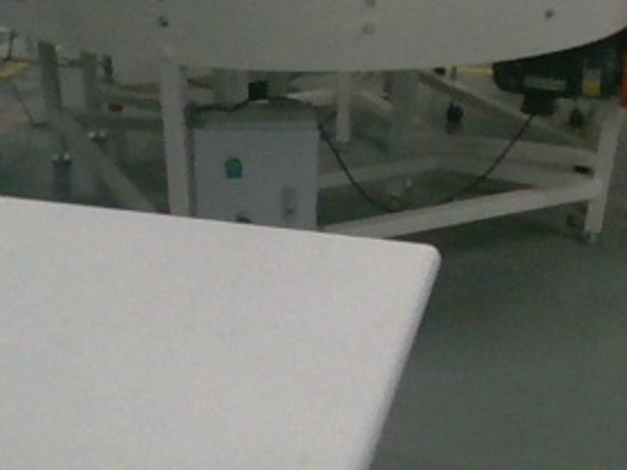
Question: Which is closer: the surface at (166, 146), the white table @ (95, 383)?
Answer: white table @ (95, 383)

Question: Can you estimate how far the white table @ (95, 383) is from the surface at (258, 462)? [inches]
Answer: 5.1

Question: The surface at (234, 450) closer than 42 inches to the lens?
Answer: yes

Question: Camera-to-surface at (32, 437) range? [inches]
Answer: 20.2

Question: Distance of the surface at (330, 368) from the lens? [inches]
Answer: 22.6

